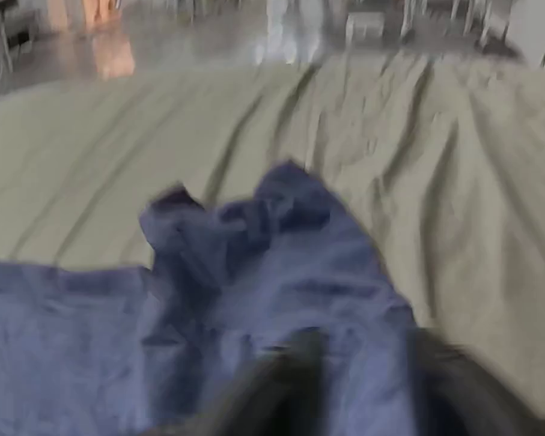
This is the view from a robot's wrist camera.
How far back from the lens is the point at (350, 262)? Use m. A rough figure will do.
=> Somewhere near 0.2 meters.
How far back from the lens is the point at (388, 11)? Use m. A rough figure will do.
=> Somewhere near 3.0 meters.
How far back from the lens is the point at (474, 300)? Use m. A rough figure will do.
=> Somewhere near 0.2 meters.
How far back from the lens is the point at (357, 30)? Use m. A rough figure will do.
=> Somewhere near 2.5 meters.
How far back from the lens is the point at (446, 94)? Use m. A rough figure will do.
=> Somewhere near 0.4 meters.
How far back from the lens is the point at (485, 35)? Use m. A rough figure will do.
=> Somewhere near 2.2 meters.
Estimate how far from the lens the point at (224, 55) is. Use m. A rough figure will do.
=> I'd say 2.4 meters.
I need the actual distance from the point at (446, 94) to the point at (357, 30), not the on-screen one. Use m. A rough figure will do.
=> Just about 2.5 meters.
